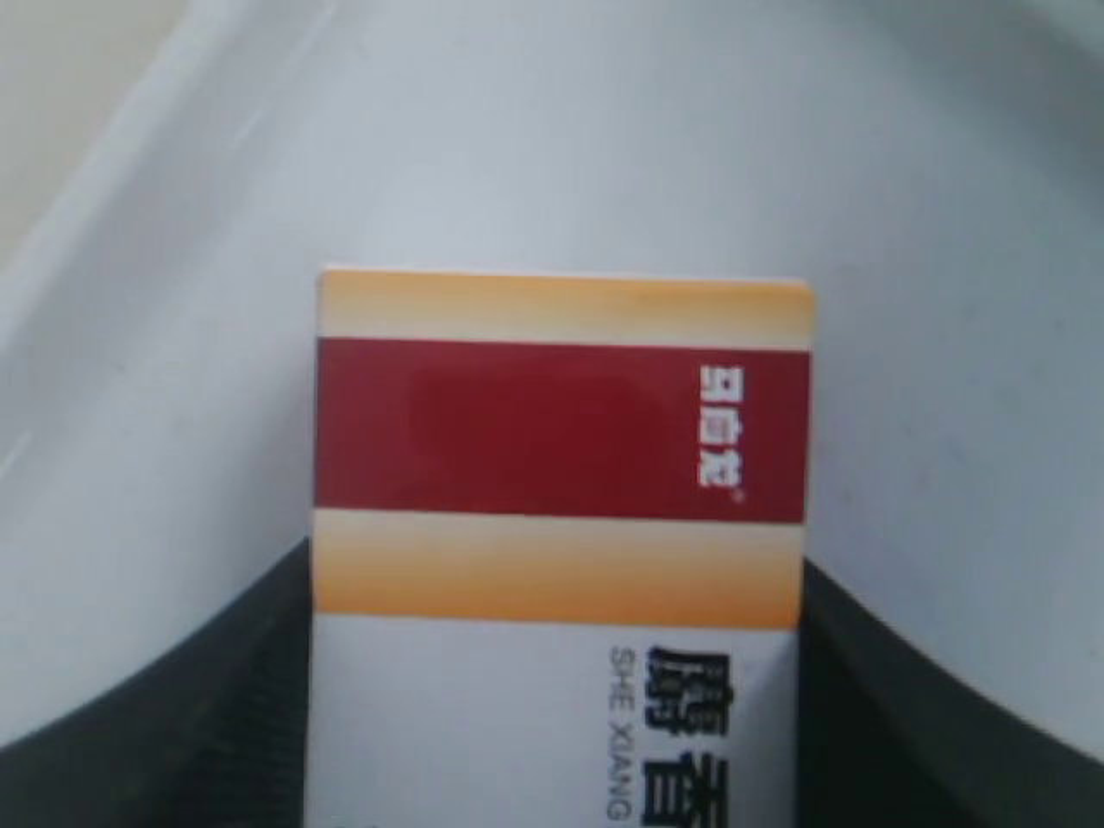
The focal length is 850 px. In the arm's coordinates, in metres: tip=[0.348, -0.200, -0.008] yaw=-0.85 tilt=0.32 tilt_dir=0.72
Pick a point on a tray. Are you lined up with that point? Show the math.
Tray: pixel (602, 140)
Going straight down, the gripper lands at: (560, 602)
Offset right in the picture ≈ 0.006 m
Offset up in the picture ≈ 0.068 m
Picture right, in the arm's axes = (cos(yaw), sin(yaw)) = (cos(-0.85), sin(-0.85)) = (0.660, -0.751)
Picture up, in the arm's axes = (-sin(yaw), cos(yaw)) = (0.751, 0.660)
Move = offset right · picture right + offset up · picture up = 0.006 · (0.660, -0.751) + 0.068 · (0.751, 0.660) = (0.055, 0.040) m
Goal = tip + move = (0.348, -0.200) + (0.055, 0.040) = (0.403, -0.160) m
Distance to move = √(0.055² + 0.040²) = 0.068 m
Lined up (within 0.02 m)? 0.068 ≥ 0.02, so no
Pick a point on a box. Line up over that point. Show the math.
Box: pixel (561, 447)
Going straight down, the gripper lands at: (560, 602)
Offset right in the picture ≈ 0.000 m
Offset up in the picture ≈ 0.024 m
Picture right, in the arm's axes = (cos(yaw), sin(yaw)) = (cos(-0.85), sin(-0.85)) = (0.660, -0.751)
Picture up, in the arm's axes = (-sin(yaw), cos(yaw)) = (0.751, 0.660)
Move = offset right · picture right + offset up · picture up = 0.000 · (0.660, -0.751) + 0.024 · (0.751, 0.660) = (0.018, 0.016) m
Goal = tip + move = (0.348, -0.200) + (0.018, 0.016) = (0.366, -0.184) m
Distance to move = √(0.018² + 0.016²) = 0.024 m
Lined up before the move (within 0.02 m)? 0.024 ≥ 0.02, so no
